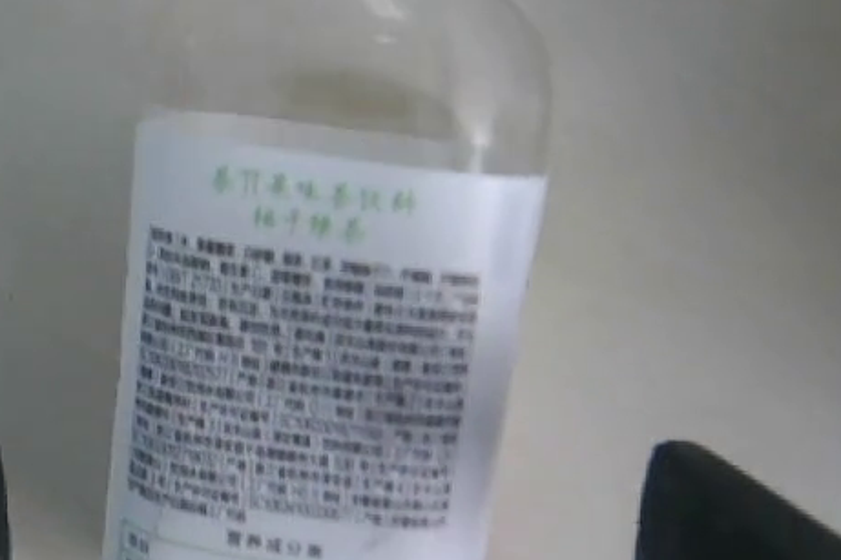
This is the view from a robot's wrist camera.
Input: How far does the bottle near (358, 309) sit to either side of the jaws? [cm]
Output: 0.5 to the right
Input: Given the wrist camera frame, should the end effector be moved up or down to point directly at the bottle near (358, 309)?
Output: up
